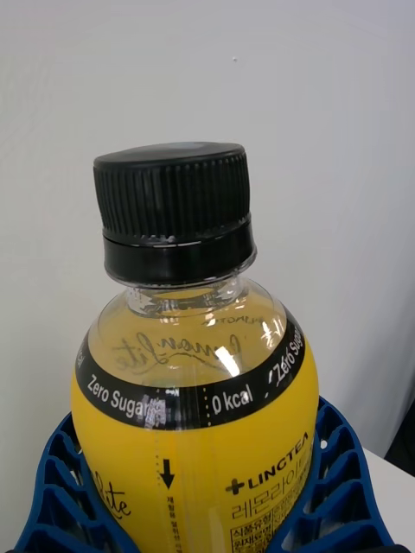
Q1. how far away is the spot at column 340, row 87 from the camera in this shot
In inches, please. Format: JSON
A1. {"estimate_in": 11.3}

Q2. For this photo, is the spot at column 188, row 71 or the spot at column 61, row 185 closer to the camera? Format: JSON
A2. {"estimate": "spot at column 61, row 185"}

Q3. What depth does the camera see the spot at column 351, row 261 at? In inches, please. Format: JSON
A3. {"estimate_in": 16.7}

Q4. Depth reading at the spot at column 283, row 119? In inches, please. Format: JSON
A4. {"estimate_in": 9.7}

